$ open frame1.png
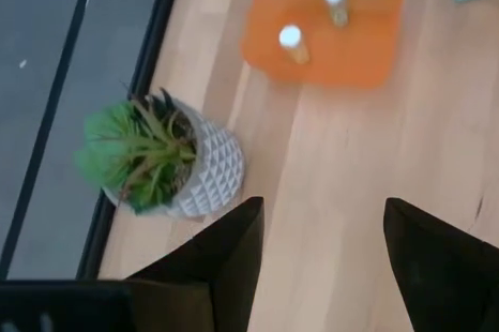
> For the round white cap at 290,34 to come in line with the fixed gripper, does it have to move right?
Yes
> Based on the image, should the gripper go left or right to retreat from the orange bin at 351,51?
Left
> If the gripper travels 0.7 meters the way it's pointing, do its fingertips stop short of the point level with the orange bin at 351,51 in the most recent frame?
No
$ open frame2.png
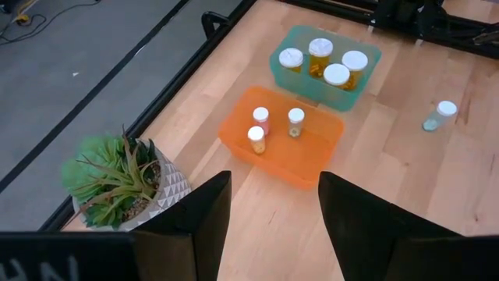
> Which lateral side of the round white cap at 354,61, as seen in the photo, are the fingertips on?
Left
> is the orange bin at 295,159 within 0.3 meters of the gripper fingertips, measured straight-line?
No
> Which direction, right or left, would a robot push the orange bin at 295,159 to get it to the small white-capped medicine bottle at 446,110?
Right
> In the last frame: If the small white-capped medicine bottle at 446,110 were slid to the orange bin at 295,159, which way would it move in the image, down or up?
Down
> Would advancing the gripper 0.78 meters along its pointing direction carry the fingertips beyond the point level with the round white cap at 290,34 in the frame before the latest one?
Yes
